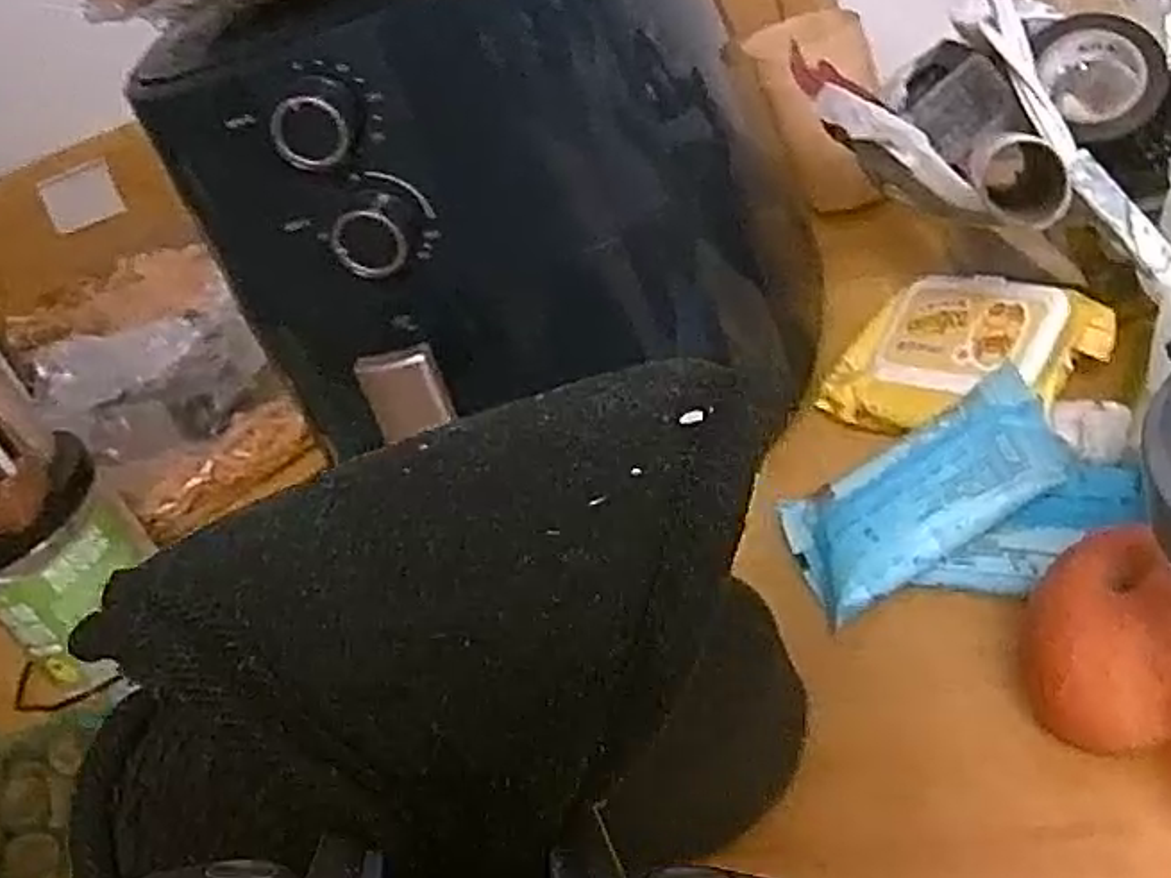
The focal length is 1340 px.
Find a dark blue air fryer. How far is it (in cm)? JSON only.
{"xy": [505, 177], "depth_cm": 50.8}
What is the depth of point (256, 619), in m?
0.119
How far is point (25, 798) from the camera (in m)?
0.589
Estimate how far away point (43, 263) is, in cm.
104.7
